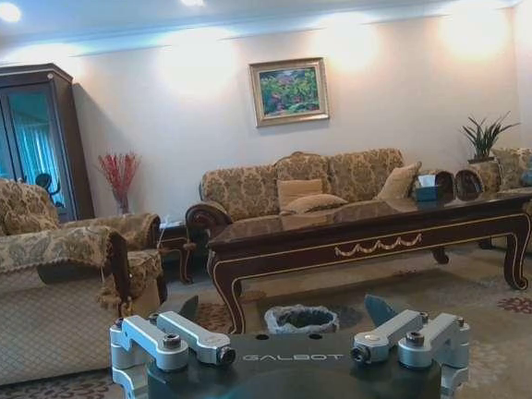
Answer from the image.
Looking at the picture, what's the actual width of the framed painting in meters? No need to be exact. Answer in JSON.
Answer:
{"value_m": 0.8}
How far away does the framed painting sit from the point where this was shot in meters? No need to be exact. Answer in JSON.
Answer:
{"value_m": 3.9}
